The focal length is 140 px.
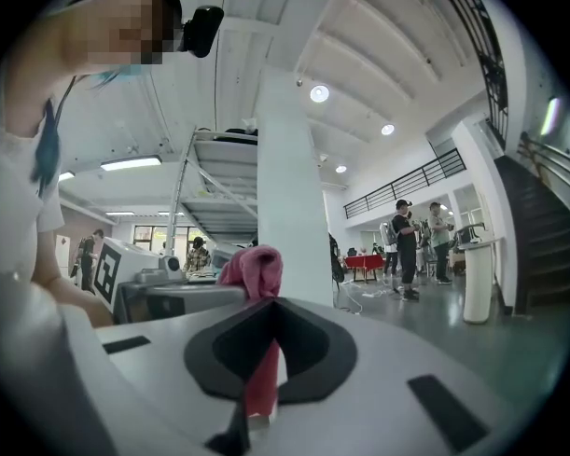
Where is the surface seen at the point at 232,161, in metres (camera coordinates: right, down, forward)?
(-0.417, -0.534, 1.033)

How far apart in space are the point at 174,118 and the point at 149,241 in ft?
17.266

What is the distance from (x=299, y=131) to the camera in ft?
2.233

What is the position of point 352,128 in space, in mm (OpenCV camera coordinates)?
(2838, -4194, 4916)

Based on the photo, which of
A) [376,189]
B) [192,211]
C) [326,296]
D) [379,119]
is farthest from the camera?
[376,189]

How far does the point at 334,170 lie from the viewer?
23.530 ft

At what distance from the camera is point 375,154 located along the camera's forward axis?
5780mm

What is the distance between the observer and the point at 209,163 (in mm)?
1004

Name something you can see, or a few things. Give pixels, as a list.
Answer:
- cloth (253, 268)

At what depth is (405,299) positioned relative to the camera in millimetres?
1740

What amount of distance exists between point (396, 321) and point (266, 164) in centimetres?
208.5

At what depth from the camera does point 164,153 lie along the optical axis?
5.847 feet

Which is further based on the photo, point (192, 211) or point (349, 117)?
point (349, 117)

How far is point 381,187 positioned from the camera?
18.568 ft

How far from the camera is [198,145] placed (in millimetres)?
783

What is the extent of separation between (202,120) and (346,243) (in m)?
7.215

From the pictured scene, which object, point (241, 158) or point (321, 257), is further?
point (241, 158)

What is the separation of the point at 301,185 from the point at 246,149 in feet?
1.954
